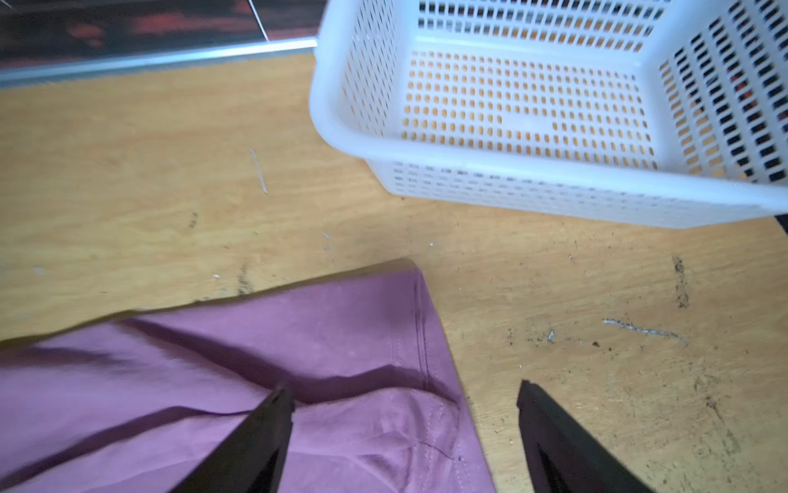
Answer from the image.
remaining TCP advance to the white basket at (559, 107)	260 mm
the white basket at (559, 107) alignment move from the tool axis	right 170 mm; up 79 mm
